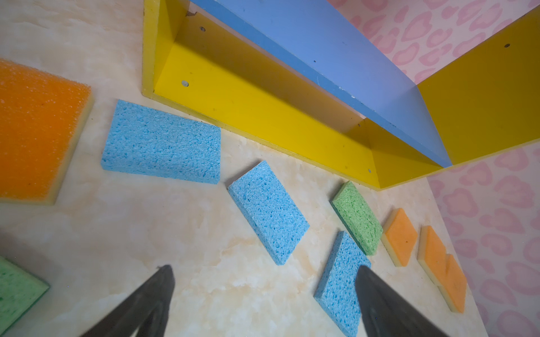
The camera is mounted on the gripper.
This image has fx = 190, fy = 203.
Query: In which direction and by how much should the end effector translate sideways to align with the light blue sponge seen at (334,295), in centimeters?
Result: 10.4 cm to the right
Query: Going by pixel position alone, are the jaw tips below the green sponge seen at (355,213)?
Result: Yes
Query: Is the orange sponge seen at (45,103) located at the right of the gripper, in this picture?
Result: No
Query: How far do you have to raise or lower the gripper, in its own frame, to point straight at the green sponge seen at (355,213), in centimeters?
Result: 13.9 cm down
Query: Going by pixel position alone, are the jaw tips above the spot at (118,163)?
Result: No
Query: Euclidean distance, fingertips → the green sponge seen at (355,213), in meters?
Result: Approx. 0.309 m
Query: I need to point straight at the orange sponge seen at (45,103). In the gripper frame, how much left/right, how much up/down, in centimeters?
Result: 19.8 cm to the left, then 6.0 cm up
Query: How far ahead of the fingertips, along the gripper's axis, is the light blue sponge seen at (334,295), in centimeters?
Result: Approx. 10.1 cm
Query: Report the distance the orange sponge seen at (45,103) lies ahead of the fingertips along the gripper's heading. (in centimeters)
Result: Approx. 12.1 cm
